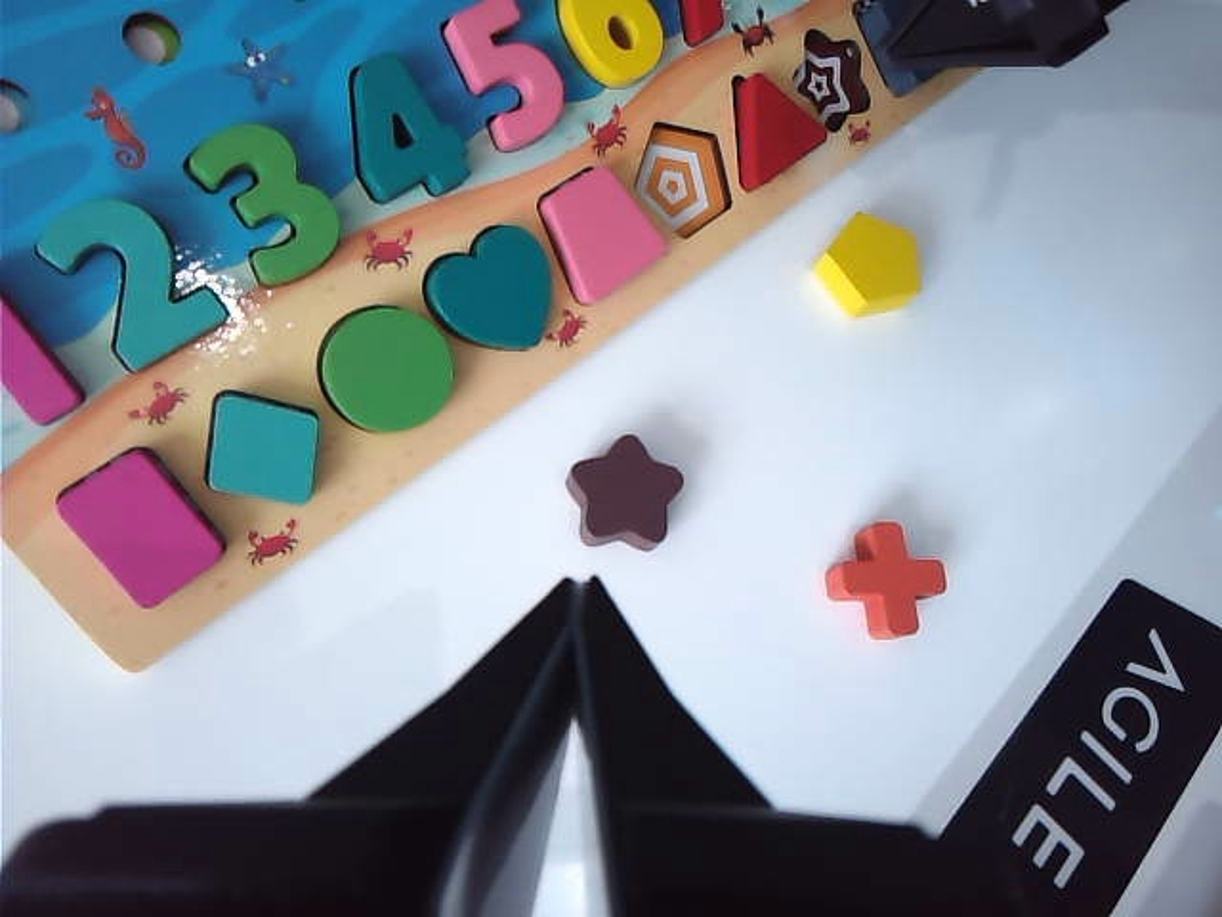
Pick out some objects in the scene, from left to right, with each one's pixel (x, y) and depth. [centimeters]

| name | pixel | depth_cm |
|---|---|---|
| pink trapezoid block | [31, 373] | 20.9 |
| pink trapezoid block | [130, 512] | 21.7 |
| teal square block | [258, 446] | 23.0 |
| green number three | [262, 151] | 23.3 |
| wooden puzzle board | [272, 348] | 23.8 |
| green circle block | [382, 367] | 24.4 |
| teal heart block | [499, 293] | 25.9 |
| pink trapezoid block | [602, 237] | 26.9 |
| dark purple star block | [623, 493] | 25.8 |
| red triangle block | [774, 132] | 29.8 |
| yellow pentagon block | [873, 266] | 28.7 |
| red cross block | [884, 577] | 26.1 |

